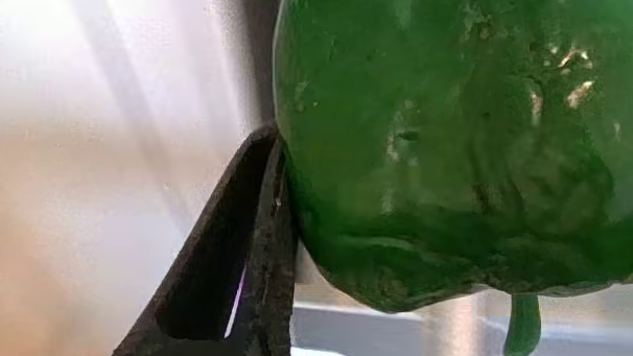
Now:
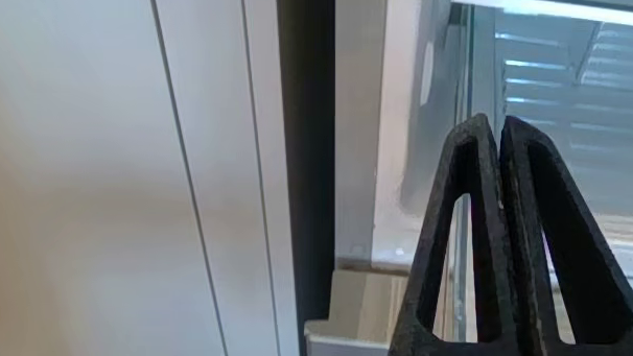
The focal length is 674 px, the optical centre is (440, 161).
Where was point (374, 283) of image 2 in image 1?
hidden
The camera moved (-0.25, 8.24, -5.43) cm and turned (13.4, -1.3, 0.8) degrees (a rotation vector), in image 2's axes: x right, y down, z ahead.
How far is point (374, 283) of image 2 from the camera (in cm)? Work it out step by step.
Same point in image 1: hidden, so can't triangulate
Depth by eye ≈ 46.2 cm
